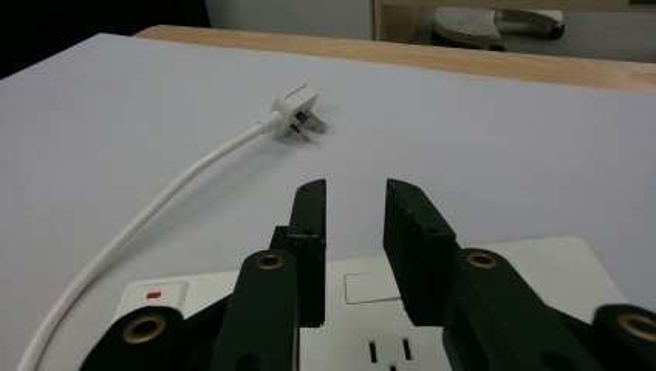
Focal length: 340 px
Operator: Is the white plug at pixel (299, 110) further away from the camera than the red-marked switch at pixel (153, 296)? Return JSON.
Robot: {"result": true}
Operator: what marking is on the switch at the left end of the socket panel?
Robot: A small red rectangle
Operator: What is the direct line distance between the red-marked switch at pixel (153, 296) and the spot at (421, 306)? Use m. Return JSON.
Robot: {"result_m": 0.125}
Operator: Tell me the distance from the viewpoint to the spot at (497, 195). Use m. Return JSON.
Robot: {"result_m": 0.201}
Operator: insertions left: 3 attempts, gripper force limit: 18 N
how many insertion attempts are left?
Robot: There are 3 attempts left.
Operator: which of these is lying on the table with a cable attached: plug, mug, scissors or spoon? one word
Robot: Plug
Operator: does the spot at (421, 306) sit closer to the lens than the spot at (248, 147) does
Return JSON.
Robot: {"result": true}
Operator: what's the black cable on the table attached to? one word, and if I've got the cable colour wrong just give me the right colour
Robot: White
